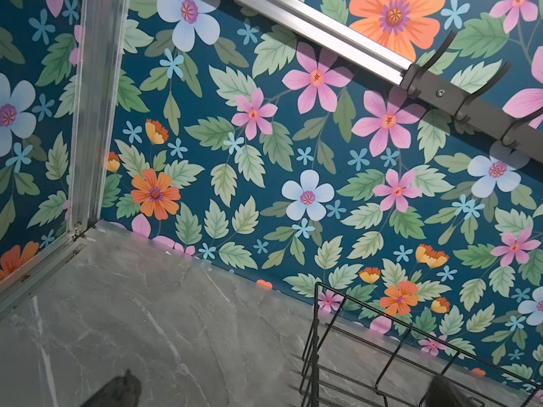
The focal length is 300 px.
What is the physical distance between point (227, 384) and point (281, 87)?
39.2 cm

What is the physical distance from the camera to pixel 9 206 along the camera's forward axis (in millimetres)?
404

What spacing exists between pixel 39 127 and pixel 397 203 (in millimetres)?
537

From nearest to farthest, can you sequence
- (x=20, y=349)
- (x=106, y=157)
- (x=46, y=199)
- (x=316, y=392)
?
(x=316, y=392) → (x=20, y=349) → (x=46, y=199) → (x=106, y=157)

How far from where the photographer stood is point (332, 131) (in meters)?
0.467

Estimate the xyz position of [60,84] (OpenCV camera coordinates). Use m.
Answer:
(-0.282, -0.148, 0.420)

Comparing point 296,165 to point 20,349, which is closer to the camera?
point 20,349

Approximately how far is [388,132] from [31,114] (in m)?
0.485

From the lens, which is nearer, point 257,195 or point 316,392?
point 316,392

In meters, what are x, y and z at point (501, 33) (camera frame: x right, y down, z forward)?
(0.300, -0.205, 0.392)

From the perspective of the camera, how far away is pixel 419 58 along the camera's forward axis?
414mm

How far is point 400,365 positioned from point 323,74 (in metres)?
0.484

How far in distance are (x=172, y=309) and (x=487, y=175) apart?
1.731 ft

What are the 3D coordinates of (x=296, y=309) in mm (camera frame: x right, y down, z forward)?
(47, 183, 534)

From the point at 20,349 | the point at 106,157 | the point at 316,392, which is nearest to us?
the point at 316,392

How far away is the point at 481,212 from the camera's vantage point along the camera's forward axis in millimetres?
492

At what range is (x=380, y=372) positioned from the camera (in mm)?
487

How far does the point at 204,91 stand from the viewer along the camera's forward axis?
1.524 ft

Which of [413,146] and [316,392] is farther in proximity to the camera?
[413,146]

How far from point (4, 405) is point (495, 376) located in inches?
32.73

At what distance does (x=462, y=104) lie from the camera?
0.393m

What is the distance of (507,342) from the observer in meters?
0.583

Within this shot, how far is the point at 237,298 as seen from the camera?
0.504 m
